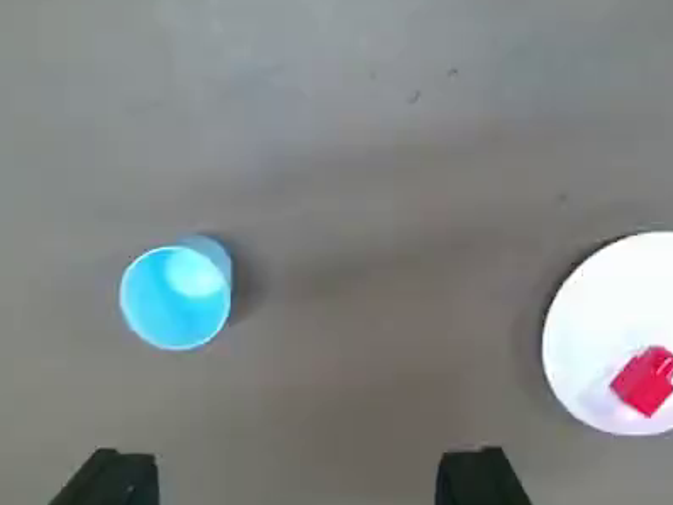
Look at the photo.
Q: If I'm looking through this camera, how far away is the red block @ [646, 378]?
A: Close to 553 millimeters.
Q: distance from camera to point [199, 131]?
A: Roughly 513 millimeters.
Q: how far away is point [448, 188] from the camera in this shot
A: I'd say 528 millimeters.
